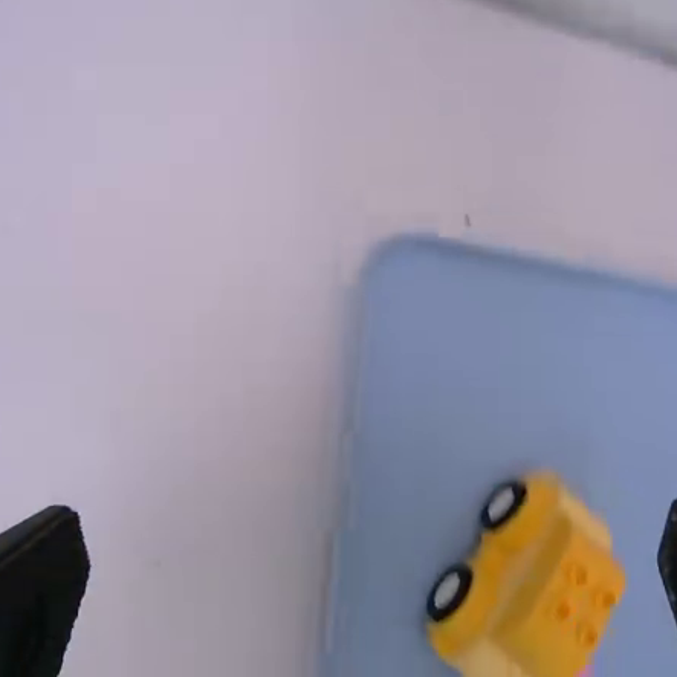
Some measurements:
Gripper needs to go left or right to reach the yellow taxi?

Going by the photo, right.

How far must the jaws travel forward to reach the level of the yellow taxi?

Estimated 12.2cm.

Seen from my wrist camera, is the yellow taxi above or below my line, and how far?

Jog 14.5cm down.

